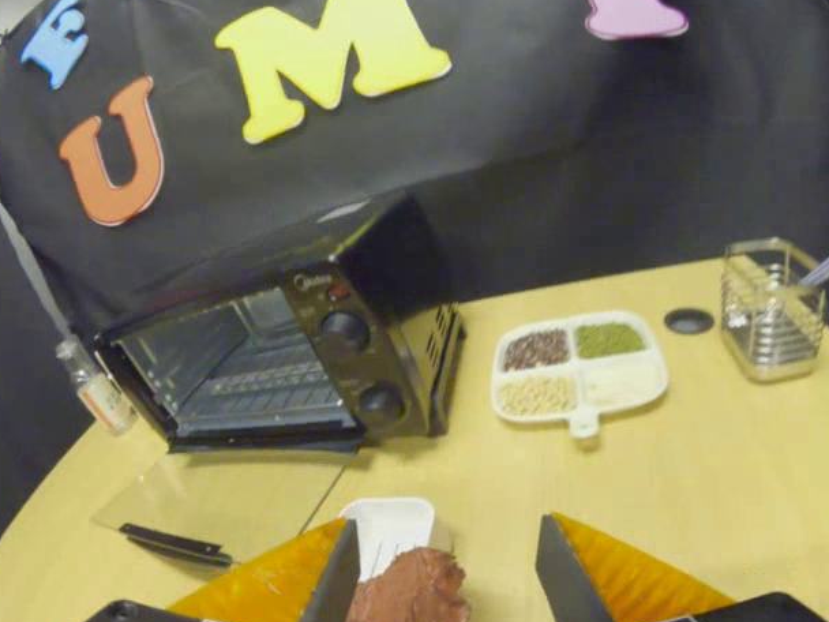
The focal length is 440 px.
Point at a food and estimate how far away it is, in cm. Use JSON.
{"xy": [543, 394], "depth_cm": 36.5}
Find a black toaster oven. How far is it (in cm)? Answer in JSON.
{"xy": [289, 347], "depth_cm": 53.6}
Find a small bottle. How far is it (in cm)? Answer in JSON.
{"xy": [101, 397], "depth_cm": 52.8}
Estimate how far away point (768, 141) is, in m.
0.471
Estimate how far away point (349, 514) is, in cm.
27.0
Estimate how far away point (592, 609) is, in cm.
8.3
